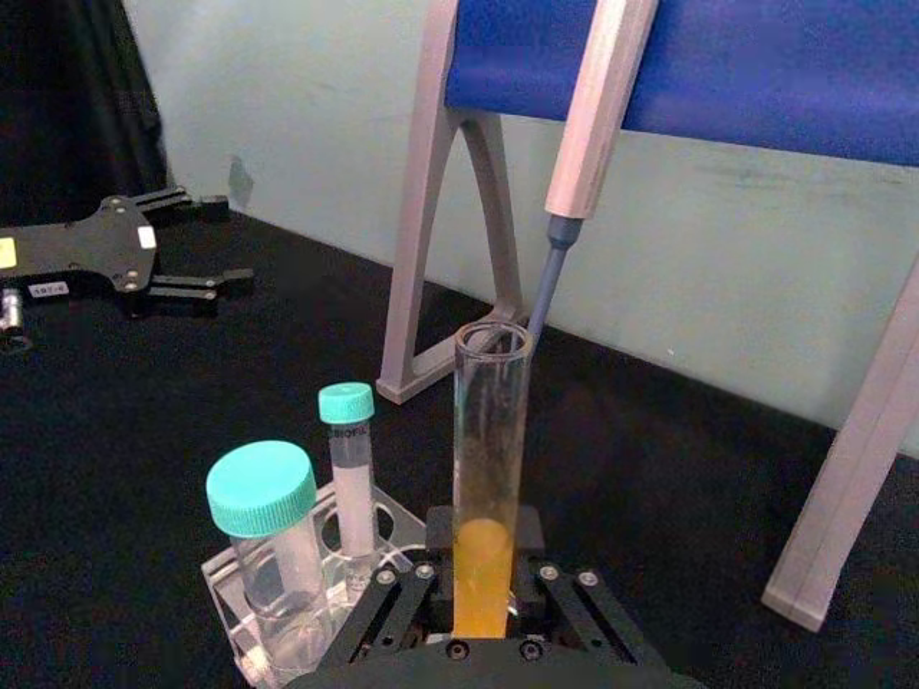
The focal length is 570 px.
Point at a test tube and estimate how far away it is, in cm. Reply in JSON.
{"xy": [486, 359], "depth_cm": 11.8}
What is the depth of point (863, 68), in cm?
21.8
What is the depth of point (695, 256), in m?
0.415
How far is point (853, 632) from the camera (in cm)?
26.6
